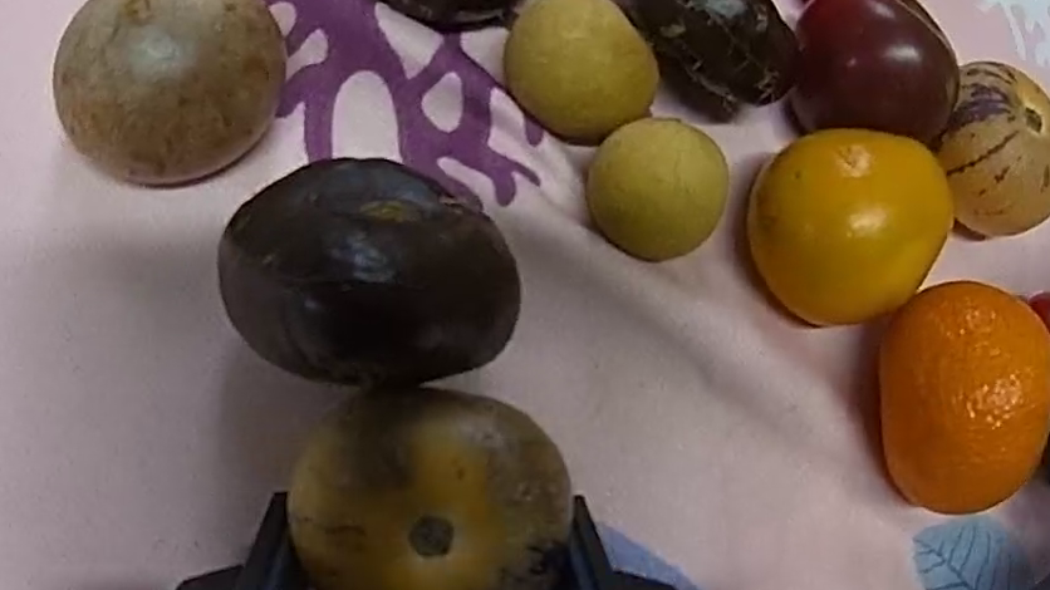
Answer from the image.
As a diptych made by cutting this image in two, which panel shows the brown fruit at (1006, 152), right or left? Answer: Right.
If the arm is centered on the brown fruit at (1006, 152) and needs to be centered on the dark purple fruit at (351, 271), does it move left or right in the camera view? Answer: Left.
